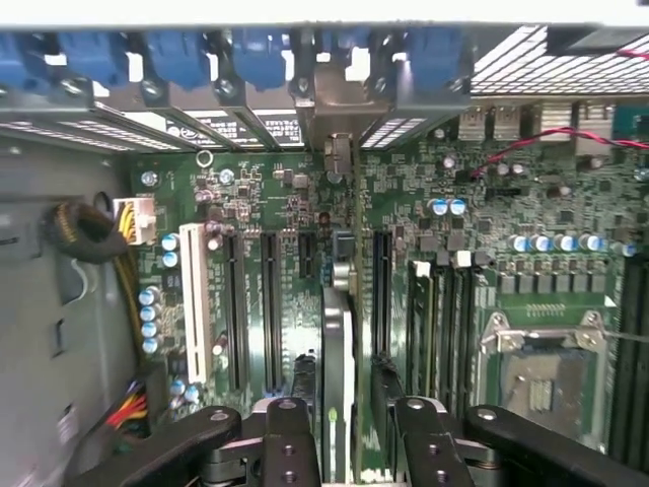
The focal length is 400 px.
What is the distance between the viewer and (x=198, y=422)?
9.4 centimetres

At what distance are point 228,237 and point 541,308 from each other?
18.0 cm

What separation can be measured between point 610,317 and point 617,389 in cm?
4.5

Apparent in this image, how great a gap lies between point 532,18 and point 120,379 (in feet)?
0.762

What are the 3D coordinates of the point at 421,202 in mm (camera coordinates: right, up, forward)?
(53, 25, 218)

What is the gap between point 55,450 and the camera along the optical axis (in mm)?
162

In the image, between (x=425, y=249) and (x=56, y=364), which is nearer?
(x=56, y=364)

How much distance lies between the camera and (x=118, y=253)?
17.5 centimetres

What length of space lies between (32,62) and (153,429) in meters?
0.182

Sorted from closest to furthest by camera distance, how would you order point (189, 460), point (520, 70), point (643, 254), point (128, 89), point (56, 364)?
1. point (189, 460)
2. point (128, 89)
3. point (520, 70)
4. point (56, 364)
5. point (643, 254)

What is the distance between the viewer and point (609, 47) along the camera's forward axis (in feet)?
0.276

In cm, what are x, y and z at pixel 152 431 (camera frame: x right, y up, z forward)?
(-9.1, -9.7, 21.0)

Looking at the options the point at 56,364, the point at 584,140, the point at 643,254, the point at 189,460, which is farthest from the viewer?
the point at 643,254

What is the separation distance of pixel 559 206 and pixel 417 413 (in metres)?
0.174

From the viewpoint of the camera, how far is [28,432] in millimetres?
148

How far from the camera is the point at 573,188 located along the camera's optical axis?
0.716 feet

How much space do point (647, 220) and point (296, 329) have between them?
0.677 feet

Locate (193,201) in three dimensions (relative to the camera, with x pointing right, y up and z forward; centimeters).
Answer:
(-7.1, 2.5, 21.6)

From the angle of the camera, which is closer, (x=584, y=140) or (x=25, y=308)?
(x=25, y=308)

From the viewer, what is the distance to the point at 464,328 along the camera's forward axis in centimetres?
22.5

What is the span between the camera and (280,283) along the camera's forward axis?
222mm

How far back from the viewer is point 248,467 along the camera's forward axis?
9.1 centimetres
